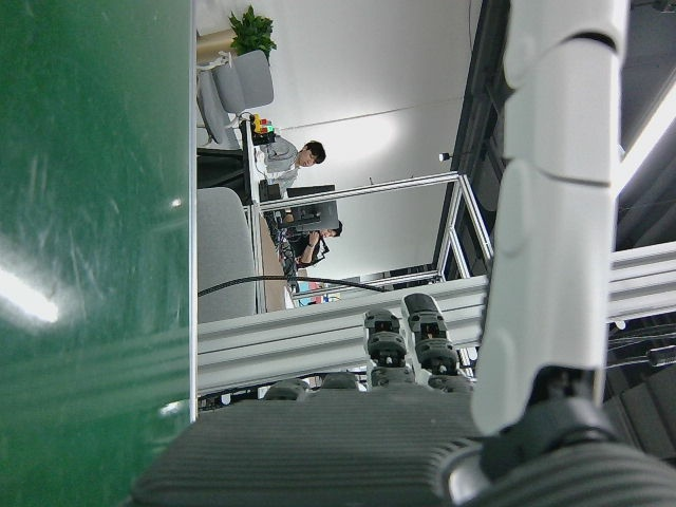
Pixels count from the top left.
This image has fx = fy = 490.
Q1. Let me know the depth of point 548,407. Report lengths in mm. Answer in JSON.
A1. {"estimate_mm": 59}

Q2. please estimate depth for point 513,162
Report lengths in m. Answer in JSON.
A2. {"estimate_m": 0.070}

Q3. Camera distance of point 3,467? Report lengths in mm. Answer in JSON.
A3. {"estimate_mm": 136}

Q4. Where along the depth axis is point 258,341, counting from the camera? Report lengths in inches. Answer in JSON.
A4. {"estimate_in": 18.0}

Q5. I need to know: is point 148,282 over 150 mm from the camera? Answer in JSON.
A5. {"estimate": true}

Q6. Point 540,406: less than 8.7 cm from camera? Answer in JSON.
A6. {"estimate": true}

